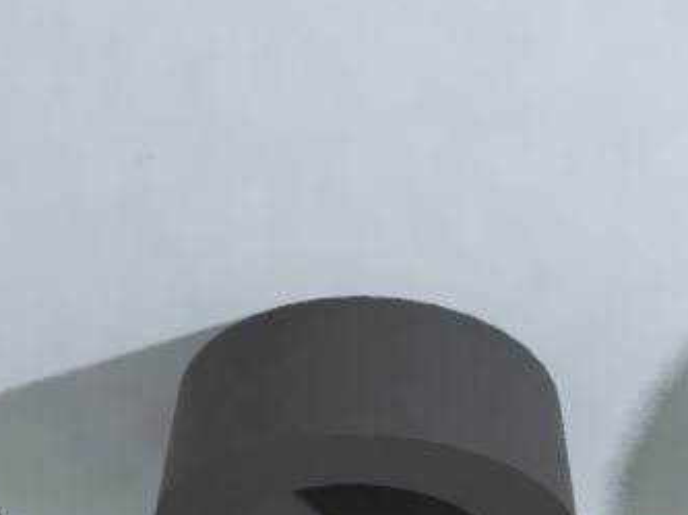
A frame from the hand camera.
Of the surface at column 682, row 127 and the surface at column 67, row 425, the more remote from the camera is the surface at column 67, row 425.
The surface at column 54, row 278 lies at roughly 10.9 cm from the camera.
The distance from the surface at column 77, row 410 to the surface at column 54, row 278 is 2.8 cm.
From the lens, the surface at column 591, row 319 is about 11.0 cm away.
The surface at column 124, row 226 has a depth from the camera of 10.2 cm.
